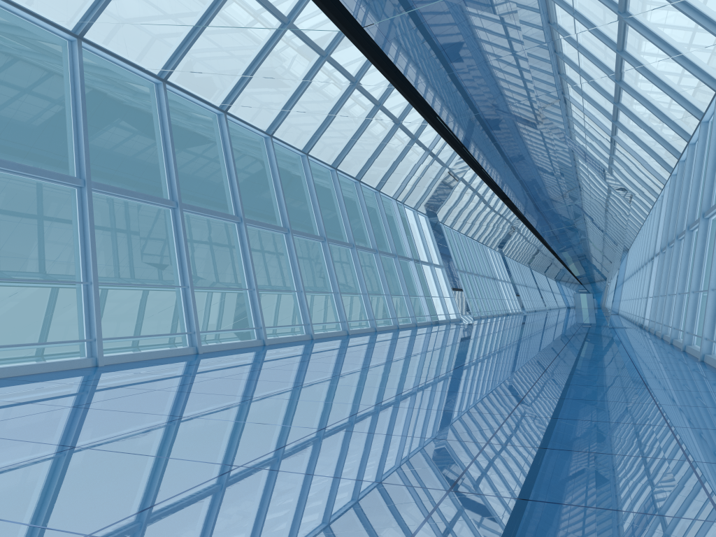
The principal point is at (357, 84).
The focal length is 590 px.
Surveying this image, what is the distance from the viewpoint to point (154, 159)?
4616cm

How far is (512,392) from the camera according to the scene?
205 inches

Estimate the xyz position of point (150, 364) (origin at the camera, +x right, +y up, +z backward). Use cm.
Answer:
(-253, -343, -723)

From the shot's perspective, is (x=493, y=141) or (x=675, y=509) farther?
(x=493, y=141)

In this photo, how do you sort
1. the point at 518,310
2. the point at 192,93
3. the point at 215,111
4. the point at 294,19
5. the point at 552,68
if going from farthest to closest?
1. the point at 518,310
2. the point at 215,111
3. the point at 192,93
4. the point at 552,68
5. the point at 294,19

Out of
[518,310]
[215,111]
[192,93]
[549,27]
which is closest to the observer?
[549,27]

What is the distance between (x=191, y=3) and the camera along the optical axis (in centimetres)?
662

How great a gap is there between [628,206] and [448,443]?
72.6ft

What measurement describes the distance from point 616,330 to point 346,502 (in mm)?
17886

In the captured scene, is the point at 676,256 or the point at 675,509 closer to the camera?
the point at 675,509

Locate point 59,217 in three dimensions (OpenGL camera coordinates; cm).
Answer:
(-2381, -1062, -4726)

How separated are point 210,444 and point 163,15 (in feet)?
16.7

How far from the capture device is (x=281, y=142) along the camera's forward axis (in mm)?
14735

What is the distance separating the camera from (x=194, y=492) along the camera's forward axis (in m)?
2.43

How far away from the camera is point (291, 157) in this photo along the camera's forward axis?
40778mm

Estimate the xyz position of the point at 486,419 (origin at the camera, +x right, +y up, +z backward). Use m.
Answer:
(0.87, -2.27, -4.01)

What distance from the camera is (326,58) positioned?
7.61 metres

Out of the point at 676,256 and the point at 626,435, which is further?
the point at 676,256

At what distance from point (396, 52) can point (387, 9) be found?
1.05m

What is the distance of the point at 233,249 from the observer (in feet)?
126

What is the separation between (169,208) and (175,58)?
8.21 feet

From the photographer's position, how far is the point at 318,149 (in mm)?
14761

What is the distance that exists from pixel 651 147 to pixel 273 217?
27571mm
